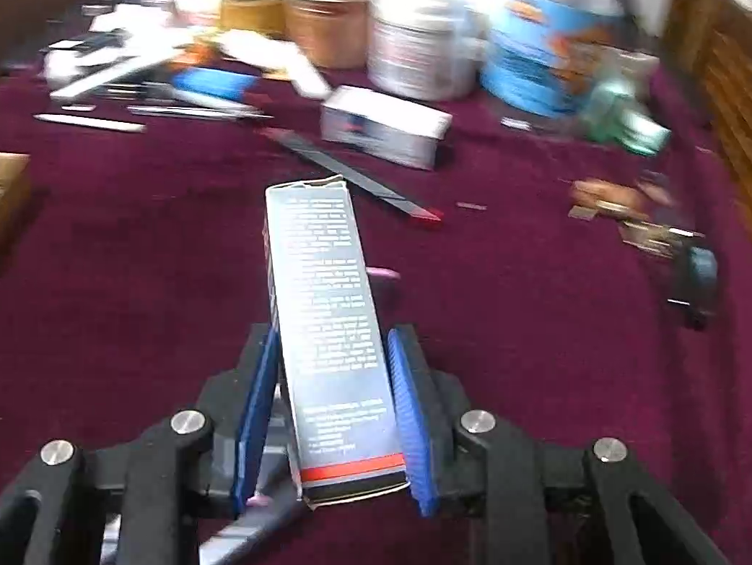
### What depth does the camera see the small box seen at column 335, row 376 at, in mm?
It's roughly 106 mm from the lens.

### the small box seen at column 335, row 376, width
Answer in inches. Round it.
I'd say 1 in.

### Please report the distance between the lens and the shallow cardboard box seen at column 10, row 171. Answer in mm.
I'd say 293 mm.

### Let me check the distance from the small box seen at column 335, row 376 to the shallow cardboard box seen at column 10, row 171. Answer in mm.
Roughly 334 mm in a straight line.

